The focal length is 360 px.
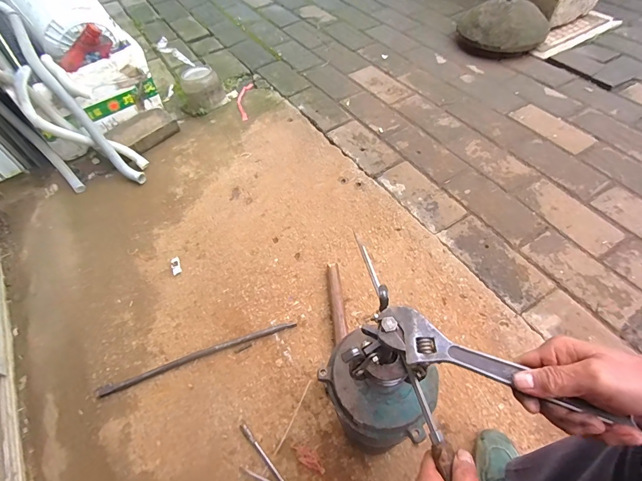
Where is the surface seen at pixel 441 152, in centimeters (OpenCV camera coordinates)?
(42.7, -31.4, 128.4)

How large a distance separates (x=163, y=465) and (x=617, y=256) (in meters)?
1.253

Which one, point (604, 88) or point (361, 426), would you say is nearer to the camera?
point (361, 426)

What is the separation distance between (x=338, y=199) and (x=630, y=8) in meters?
2.041

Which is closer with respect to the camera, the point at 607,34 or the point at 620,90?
the point at 620,90

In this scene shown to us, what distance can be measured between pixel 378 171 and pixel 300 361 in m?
0.687

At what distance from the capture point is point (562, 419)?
311 mm

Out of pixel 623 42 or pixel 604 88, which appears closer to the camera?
pixel 604 88

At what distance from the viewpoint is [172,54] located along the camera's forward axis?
188.7 cm

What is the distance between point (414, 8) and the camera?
6.701 feet

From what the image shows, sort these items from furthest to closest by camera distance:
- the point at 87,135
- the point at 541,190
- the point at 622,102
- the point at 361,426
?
1. the point at 622,102
2. the point at 87,135
3. the point at 541,190
4. the point at 361,426

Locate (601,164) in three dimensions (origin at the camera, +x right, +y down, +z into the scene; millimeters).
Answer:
(930, -252, 1200)

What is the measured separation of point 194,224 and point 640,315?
1.250 meters

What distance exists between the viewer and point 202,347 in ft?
2.999

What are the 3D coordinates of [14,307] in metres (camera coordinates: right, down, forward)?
(-0.933, 0.205, 1.103)

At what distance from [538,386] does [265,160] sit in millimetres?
1155

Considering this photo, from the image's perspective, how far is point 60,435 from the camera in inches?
33.63

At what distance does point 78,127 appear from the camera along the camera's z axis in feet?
4.098

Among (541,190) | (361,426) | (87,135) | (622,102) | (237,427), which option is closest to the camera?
(361,426)

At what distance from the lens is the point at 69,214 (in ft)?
3.965

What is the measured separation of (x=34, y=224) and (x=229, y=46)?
128.1 centimetres

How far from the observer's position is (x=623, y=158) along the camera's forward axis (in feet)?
4.003

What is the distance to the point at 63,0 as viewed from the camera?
1.292 meters
